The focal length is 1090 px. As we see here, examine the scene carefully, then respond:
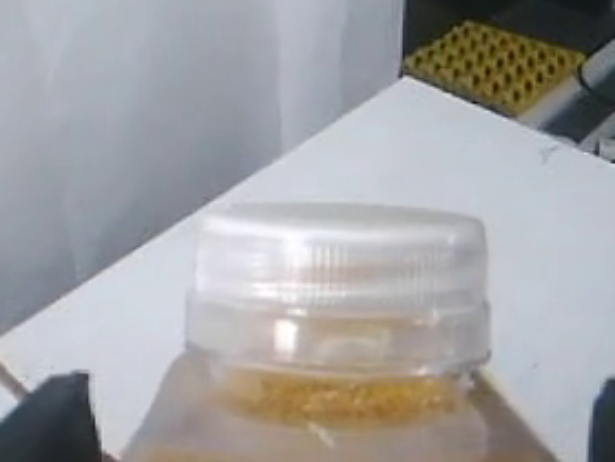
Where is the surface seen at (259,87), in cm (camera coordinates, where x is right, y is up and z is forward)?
(-4.1, 12.5, 93.6)

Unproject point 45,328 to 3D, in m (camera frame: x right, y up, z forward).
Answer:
(-0.165, -0.061, 0.697)

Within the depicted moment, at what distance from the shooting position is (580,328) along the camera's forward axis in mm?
709

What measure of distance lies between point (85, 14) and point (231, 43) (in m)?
0.170

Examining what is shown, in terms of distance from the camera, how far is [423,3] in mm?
2520

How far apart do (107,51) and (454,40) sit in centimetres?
180.1

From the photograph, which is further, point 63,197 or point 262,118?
point 262,118

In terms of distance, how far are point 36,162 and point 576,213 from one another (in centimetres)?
39.4

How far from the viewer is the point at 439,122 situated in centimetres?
92.0

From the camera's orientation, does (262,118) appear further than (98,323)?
Yes

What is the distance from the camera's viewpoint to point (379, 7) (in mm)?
1038

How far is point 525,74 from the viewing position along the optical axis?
233.0 centimetres

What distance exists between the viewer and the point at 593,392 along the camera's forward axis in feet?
2.179

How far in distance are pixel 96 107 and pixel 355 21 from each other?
1.055 feet

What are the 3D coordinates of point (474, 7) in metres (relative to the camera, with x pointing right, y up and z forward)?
(0.407, 0.544, 2.610)

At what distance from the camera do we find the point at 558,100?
7.351ft

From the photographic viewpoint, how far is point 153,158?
0.856 m

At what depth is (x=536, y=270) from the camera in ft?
2.486

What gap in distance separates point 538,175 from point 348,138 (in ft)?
0.521

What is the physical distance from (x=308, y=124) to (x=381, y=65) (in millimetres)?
118
